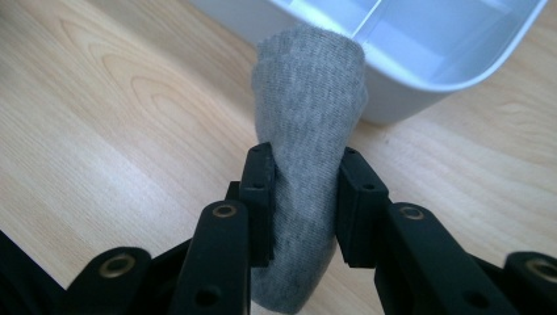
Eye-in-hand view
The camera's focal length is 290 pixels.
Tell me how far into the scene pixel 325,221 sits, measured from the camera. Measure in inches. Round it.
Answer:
3 in.
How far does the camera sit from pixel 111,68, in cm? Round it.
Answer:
21 cm.
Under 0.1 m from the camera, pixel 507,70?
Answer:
No.
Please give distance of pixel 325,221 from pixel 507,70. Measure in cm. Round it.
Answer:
20 cm.
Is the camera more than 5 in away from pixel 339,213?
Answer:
No.
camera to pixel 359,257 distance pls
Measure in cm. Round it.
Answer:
8 cm.
